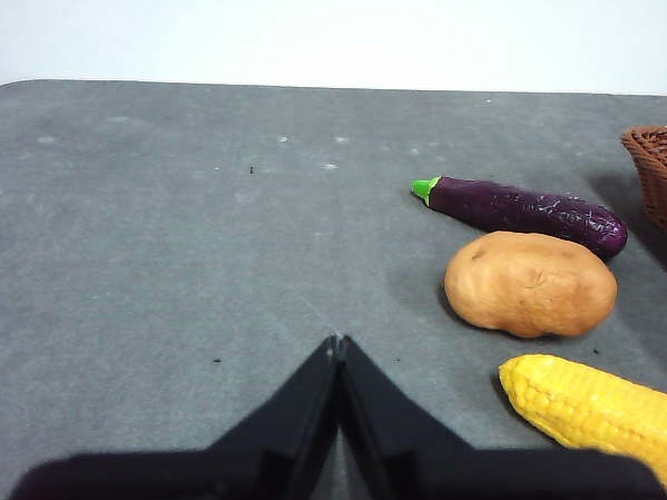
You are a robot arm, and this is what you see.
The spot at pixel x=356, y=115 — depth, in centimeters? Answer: The spot at pixel x=356, y=115 sits about 62.9 cm away.
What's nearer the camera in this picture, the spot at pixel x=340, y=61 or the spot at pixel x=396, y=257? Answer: The spot at pixel x=396, y=257 is in front.
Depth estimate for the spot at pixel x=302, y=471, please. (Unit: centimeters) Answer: Maybe 8.1 cm.
